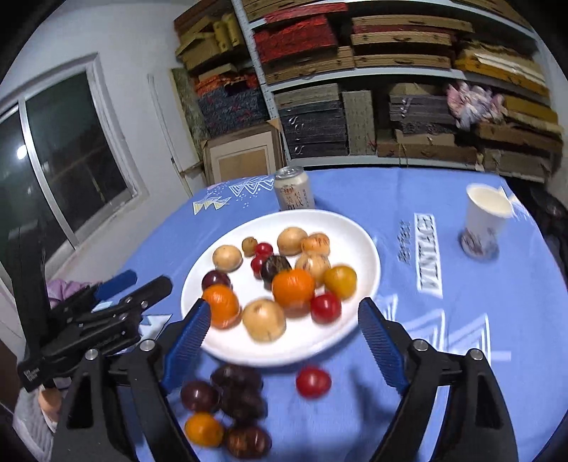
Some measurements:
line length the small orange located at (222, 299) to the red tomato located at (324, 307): 10.9 centimetres.
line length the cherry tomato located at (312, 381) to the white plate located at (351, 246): 18.1 centimetres.
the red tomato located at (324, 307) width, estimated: 3.1 centimetres.
